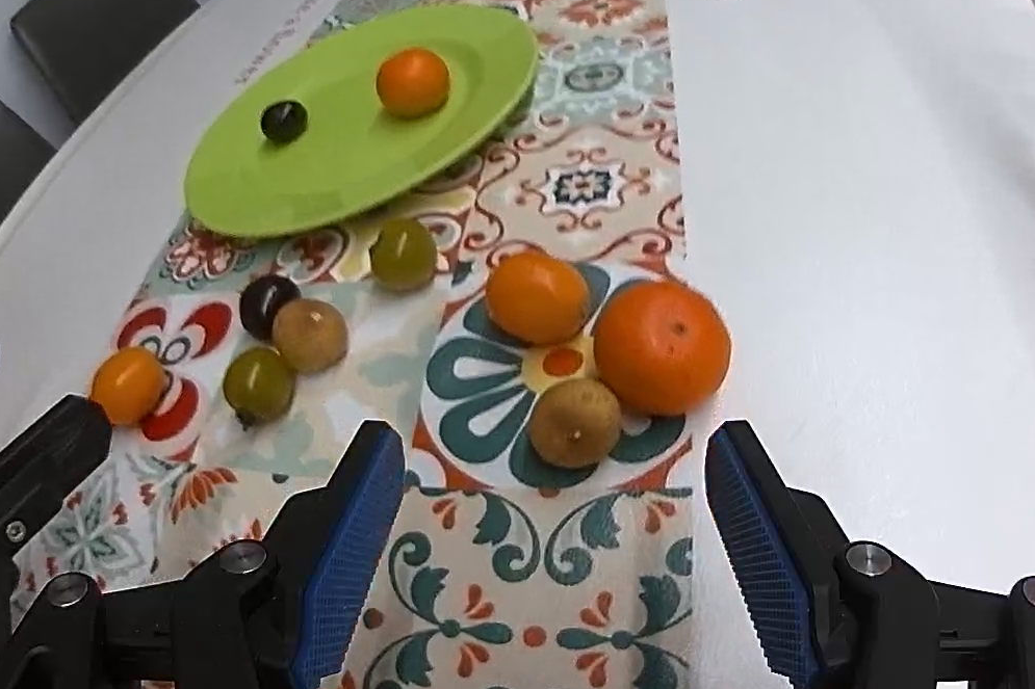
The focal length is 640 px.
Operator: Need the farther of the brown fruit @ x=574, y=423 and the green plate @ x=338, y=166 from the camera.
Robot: The green plate is deeper.
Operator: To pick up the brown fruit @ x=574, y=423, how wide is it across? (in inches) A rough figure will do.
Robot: About 1 inch.
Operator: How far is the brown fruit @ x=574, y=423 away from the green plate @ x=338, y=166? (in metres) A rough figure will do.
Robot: I'd say 0.21 metres.
